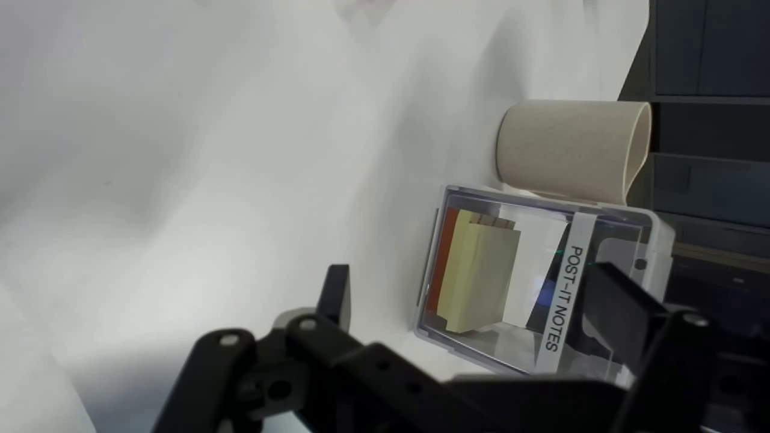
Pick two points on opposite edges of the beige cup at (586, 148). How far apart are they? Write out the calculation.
Real size ≈ 12.6 cm
Opposite edges: (497, 141), (647, 154)
Size in pixels = √((647 − 497)² + (154 − 141)²) = 151 px
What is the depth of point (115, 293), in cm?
15.8
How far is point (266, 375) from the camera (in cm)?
11.0
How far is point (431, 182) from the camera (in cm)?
30.8
